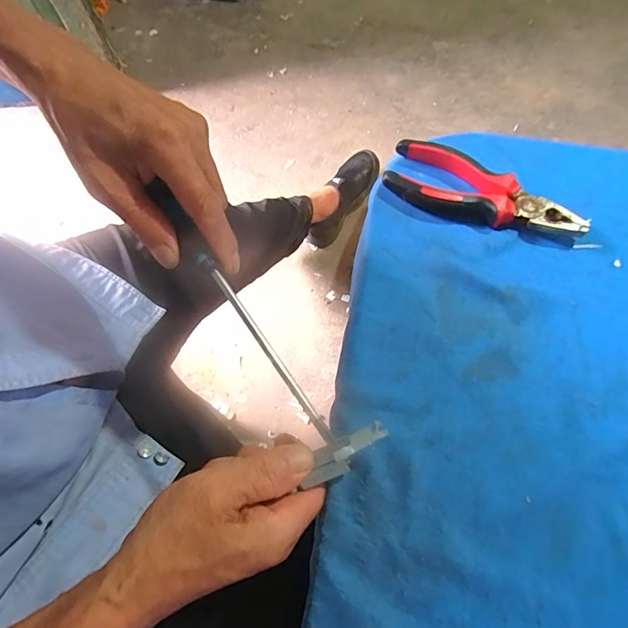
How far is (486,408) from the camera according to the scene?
11.50 inches

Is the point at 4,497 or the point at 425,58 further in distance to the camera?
the point at 425,58

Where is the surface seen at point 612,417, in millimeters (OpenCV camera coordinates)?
(201, 70, 288)

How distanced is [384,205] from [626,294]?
0.643 ft

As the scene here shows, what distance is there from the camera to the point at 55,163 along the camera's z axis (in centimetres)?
135.9

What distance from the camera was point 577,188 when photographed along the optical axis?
0.359m

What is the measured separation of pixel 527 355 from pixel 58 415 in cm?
36.1

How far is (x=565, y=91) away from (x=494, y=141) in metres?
1.100

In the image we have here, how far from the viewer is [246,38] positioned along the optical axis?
54.57 inches

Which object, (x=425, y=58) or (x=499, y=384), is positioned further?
(x=425, y=58)

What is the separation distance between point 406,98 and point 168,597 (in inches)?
51.68

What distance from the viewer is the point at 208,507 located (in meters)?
0.227

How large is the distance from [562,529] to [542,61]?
4.707 ft

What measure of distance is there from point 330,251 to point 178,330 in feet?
1.866

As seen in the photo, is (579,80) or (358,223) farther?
(579,80)

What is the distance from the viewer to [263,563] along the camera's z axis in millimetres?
235

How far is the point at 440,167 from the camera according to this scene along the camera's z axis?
0.365 metres

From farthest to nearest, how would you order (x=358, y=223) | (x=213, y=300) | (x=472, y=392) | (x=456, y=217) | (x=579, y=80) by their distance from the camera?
(x=579, y=80)
(x=358, y=223)
(x=213, y=300)
(x=456, y=217)
(x=472, y=392)

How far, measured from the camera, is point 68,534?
0.357 meters

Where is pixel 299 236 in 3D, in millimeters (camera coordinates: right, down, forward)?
(-33, -172, 945)

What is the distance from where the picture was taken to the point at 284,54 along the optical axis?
1.389 m

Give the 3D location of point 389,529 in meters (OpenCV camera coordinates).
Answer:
(0.046, 0.133, 0.263)

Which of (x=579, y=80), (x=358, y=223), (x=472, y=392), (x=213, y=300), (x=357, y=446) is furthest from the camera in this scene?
(x=579, y=80)
